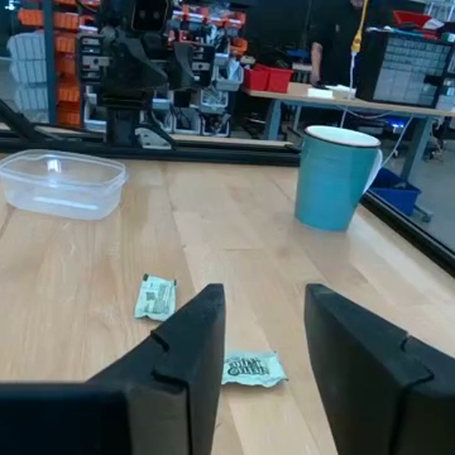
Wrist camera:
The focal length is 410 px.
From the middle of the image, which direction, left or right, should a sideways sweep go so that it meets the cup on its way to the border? right
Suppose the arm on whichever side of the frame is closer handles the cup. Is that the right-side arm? yes
